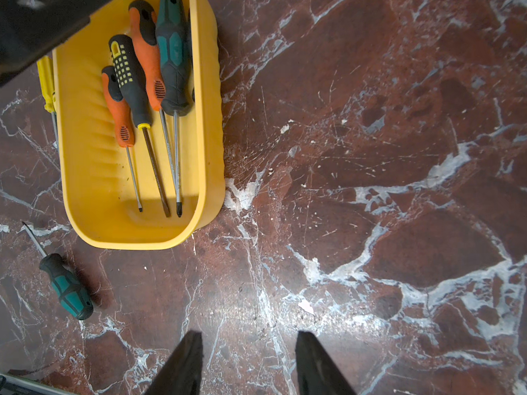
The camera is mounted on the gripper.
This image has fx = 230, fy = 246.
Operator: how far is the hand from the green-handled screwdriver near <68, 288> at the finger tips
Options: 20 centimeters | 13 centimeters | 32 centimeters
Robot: 32 centimeters
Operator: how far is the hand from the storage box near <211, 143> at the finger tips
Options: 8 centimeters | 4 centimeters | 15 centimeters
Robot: 15 centimeters
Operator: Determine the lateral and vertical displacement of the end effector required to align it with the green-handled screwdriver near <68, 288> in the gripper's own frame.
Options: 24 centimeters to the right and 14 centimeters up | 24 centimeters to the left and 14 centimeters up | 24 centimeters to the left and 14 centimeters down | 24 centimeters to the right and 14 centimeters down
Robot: 24 centimeters to the left and 14 centimeters down
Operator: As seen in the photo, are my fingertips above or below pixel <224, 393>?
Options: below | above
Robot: above
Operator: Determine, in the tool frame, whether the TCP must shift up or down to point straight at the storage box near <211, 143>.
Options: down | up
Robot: up
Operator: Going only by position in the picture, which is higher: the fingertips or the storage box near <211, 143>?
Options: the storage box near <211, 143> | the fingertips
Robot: the storage box near <211, 143>
